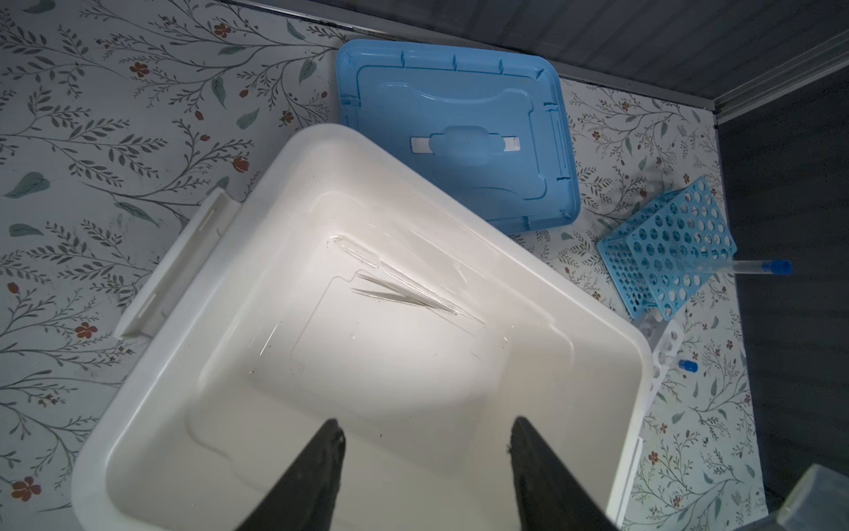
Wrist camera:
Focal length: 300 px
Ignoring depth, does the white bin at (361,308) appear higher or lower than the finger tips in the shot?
In the shot, the white bin at (361,308) appears higher than the finger tips.
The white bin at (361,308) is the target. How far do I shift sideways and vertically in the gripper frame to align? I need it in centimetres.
The sideways and vertical offset from the gripper's axis to the white bin at (361,308) is 7.2 cm left and 11.3 cm down.
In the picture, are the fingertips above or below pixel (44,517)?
The fingertips appear above pixel (44,517) in the picture.
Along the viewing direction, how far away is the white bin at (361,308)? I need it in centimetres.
The camera is 35.2 cm from the white bin at (361,308).
